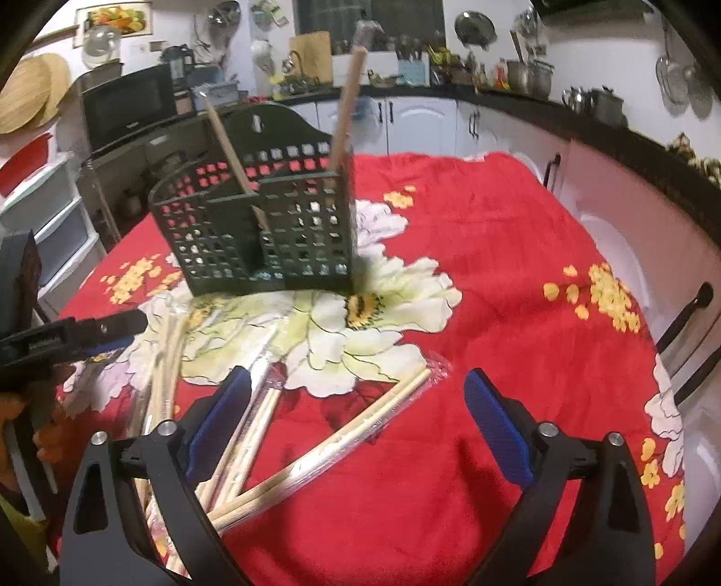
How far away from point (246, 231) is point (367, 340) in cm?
13.0

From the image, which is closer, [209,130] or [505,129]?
[505,129]

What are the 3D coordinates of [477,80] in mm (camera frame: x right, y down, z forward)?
(816, -1470, 1329)

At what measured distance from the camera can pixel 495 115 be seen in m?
0.692

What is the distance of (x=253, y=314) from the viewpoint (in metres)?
0.218

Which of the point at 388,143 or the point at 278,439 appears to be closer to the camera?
the point at 278,439

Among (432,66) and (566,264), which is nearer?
(566,264)

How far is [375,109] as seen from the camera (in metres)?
1.327

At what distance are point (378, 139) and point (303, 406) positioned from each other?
1644 millimetres

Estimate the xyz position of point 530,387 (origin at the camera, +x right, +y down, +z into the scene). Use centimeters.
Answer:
(11.3, 6.1, 15.0)

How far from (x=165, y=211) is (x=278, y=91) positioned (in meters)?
2.151

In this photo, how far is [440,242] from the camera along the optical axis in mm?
273

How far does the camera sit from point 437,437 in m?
0.139

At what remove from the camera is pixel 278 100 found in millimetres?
1354

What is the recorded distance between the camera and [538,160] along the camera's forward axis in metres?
0.464

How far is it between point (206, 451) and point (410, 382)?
13.0 cm

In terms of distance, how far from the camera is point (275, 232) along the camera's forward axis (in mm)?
202

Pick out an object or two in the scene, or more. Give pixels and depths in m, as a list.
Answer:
- red cloth (495, 270): 0.232 m
